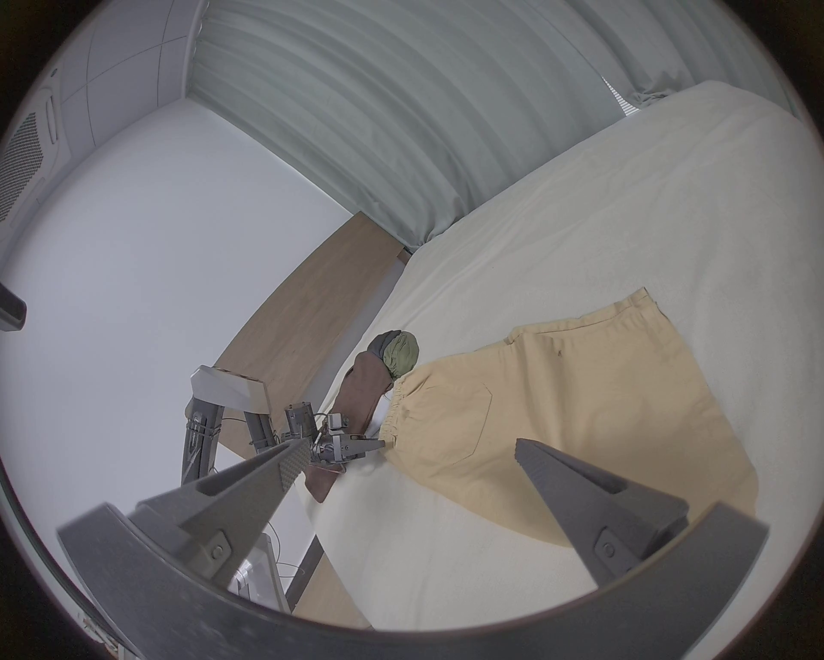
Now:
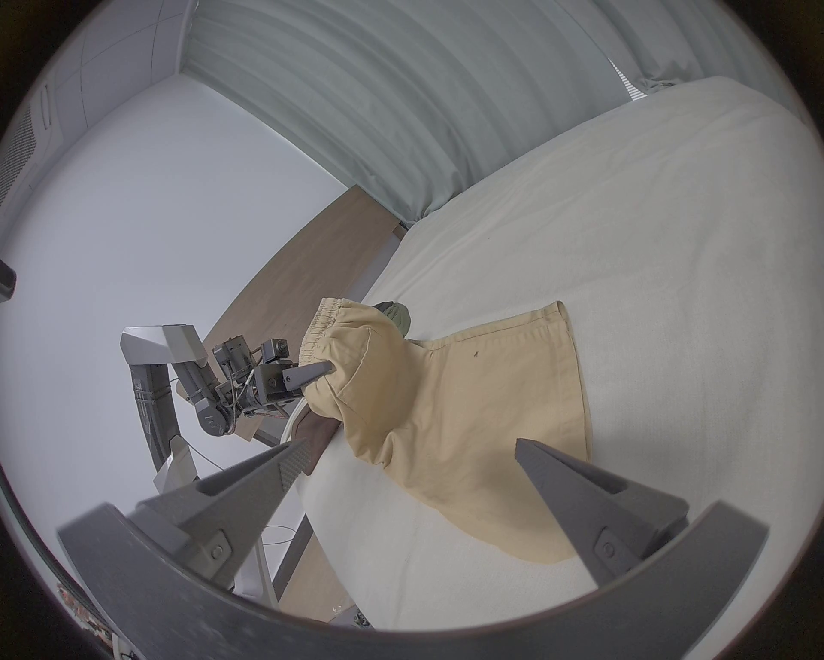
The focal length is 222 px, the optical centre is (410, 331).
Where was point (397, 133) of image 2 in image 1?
[399, 160]
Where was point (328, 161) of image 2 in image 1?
[332, 188]
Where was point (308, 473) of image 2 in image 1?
[320, 500]
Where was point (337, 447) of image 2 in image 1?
[349, 476]
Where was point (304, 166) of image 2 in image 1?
[309, 193]
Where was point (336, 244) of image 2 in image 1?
[342, 270]
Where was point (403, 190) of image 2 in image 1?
[406, 216]
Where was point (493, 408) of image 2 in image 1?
[503, 441]
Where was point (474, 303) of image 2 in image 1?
[481, 335]
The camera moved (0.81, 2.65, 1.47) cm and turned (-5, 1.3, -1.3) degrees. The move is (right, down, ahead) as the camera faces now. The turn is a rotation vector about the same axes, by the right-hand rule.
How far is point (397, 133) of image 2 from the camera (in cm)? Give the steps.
Match in image 1: (399, 160)
Lens distortion: too large to triangulate
Depth by eye ≈ 92.8 cm
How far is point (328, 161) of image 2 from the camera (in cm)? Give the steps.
Match in image 1: (332, 188)
Lens distortion: too large to triangulate
Depth by eye ≈ 114.7 cm
